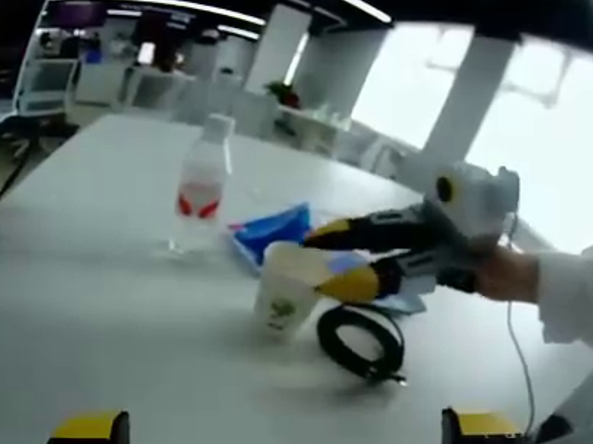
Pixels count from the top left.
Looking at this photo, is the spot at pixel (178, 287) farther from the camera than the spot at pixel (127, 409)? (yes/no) Yes.
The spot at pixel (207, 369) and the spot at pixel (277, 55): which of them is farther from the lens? spot at pixel (277, 55)
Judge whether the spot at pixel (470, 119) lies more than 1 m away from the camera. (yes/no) Yes.
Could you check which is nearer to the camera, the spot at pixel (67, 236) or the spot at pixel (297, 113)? spot at pixel (67, 236)
